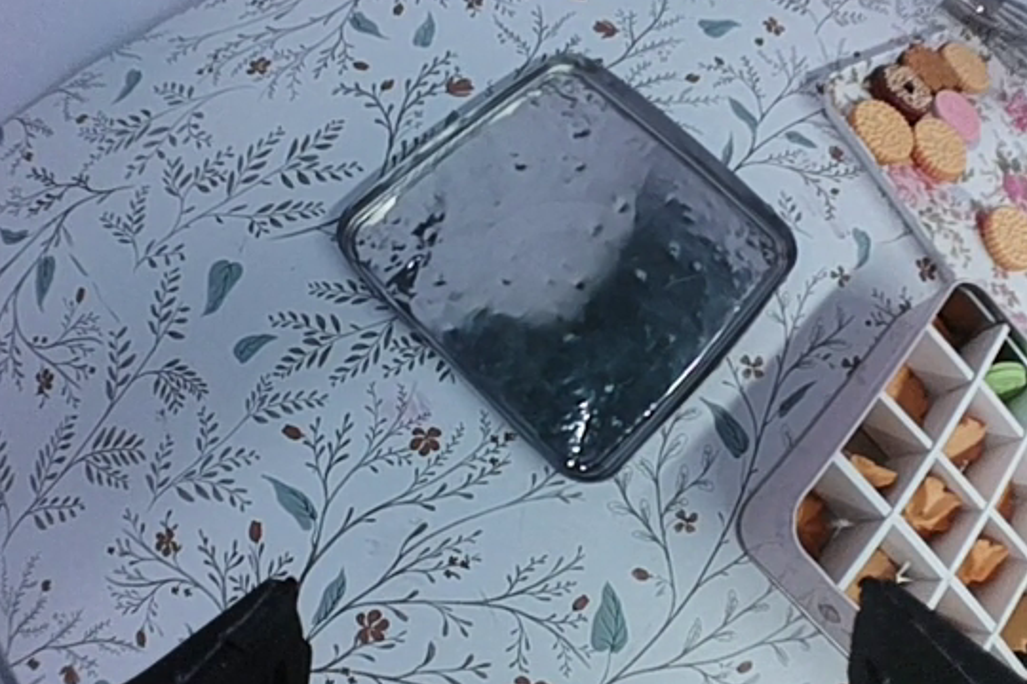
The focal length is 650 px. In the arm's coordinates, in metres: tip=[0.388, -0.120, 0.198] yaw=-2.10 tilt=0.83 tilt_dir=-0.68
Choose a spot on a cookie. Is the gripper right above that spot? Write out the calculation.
Cookie: at (875, 120)
Going straight down, the gripper lands at: (511, 569)
Gap right in the image ≈ 0.226 m
Gap up in the image ≈ 0.261 m
Image right, in the arm's axes = (cos(yaw), sin(yaw)) = (cos(-2.10), sin(-2.10)) = (-0.505, -0.863)
Image up, in the arm's axes = (-sin(yaw), cos(yaw)) = (0.863, -0.505)
Move = gap right × image right + gap up × image up = 0.226 × (-0.505, -0.863) + 0.261 × (0.863, -0.505) = (0.111, -0.327) m
New position = tip + move = (0.388, -0.120) + (0.111, -0.327) = (0.499, -0.447) m
Length of the move = √(0.111² + (-0.327)²) = 0.345 m
Lined up (within 0.02 m)? 0.345 ≥ 0.02, so no
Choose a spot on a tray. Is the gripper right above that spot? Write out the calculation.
Tray: at (567, 247)
Going straight down, the gripper lands at: (511, 569)
Gap right in the image ≈ 0.025 m
Gap up in the image ≈ 0.157 m
Image right, in the arm's axes = (cos(yaw), sin(yaw)) = (cos(-2.10), sin(-2.10)) = (-0.505, -0.863)
Image up, in the arm's axes = (-sin(yaw), cos(yaw)) = (0.863, -0.505)
Move = gap right × image right + gap up × image up = 0.025 × (-0.505, -0.863) + 0.157 × (0.863, -0.505) = (0.123, -0.101) m
New position = tip + move = (0.388, -0.120) + (0.123, -0.101) = (0.511, -0.221) m
Length of the move = √(0.123² + (-0.101)²) = 0.159 m
Lined up (within 0.02 m)? 0.159 ≥ 0.02, so no
